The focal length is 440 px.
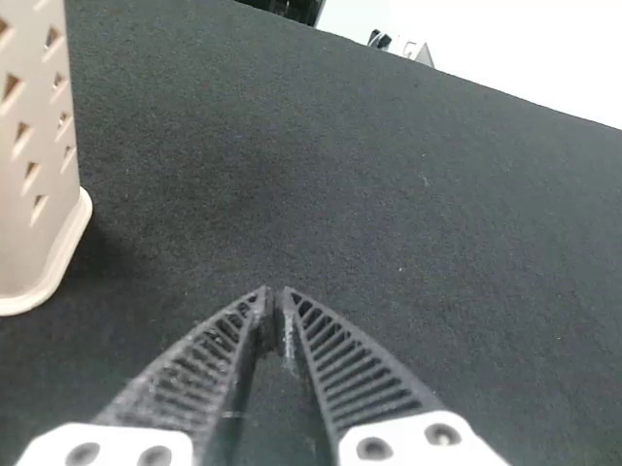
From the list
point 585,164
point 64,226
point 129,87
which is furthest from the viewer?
point 585,164

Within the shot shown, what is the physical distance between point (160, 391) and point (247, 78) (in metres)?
0.28

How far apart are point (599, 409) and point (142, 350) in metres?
0.24

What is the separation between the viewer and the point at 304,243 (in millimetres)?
248

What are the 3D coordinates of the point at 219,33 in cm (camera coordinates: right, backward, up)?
(-7.0, -35.6, 15.7)

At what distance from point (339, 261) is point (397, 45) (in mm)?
1223

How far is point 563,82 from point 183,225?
3.990ft

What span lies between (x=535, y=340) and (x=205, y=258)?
190mm

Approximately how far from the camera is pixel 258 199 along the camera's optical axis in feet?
0.85

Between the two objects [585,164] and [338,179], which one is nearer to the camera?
[338,179]

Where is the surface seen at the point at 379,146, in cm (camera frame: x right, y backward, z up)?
(5.5, -32.8, 6.1)

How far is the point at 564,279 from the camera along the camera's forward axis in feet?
0.97

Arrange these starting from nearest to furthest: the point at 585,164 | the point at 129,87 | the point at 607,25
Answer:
the point at 129,87, the point at 585,164, the point at 607,25

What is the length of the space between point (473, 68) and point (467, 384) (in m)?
1.19

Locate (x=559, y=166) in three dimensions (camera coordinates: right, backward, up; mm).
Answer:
(226, -395, 55)

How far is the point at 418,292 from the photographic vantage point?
0.818 ft

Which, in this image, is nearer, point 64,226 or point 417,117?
point 64,226

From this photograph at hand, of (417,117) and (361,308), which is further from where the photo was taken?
(417,117)

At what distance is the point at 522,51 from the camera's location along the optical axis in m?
1.13

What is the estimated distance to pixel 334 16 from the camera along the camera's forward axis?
1395 mm

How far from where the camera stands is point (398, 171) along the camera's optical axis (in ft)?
1.03

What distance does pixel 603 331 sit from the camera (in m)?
0.27

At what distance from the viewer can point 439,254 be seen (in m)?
0.27
